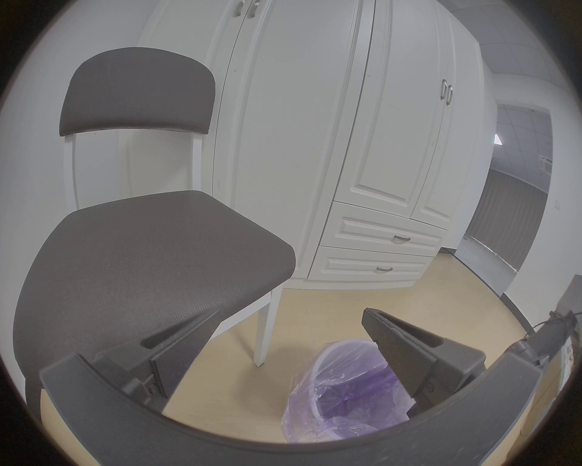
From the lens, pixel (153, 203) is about 25.1 centimeters away.
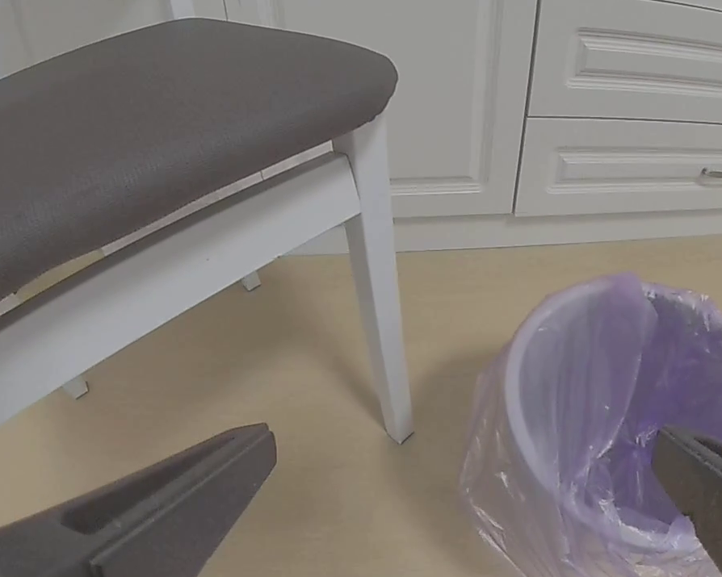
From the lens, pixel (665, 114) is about 48.7 centimeters away.
